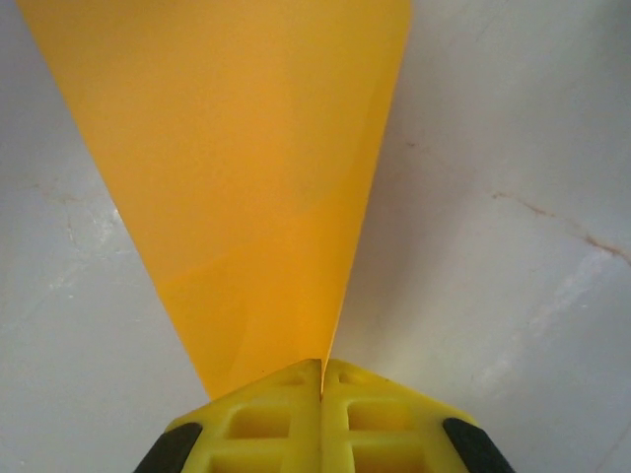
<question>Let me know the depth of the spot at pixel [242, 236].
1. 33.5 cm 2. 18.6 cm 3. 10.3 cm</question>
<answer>3</answer>
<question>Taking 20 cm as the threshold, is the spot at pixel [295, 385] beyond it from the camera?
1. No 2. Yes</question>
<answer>1</answer>
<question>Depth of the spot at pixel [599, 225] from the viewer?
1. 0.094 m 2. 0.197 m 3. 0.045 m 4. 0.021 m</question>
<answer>1</answer>
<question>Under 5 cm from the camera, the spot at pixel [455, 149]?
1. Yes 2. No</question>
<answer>2</answer>
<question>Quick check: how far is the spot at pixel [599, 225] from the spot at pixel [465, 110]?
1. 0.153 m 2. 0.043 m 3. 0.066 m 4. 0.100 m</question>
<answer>2</answer>
